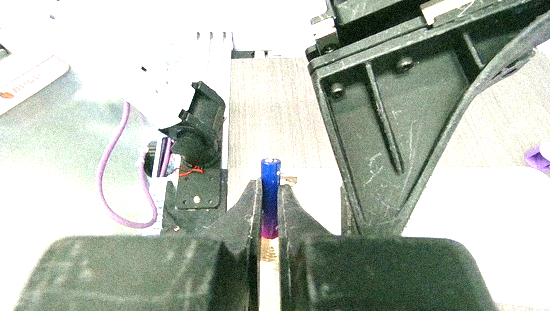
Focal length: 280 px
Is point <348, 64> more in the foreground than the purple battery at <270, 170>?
yes
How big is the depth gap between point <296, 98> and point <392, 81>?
43.6cm
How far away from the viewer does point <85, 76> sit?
57.3cm
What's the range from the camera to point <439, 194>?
12.0cm
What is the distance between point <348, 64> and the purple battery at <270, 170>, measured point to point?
5.8cm
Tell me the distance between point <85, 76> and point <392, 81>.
64.8cm
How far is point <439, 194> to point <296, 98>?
45.9cm
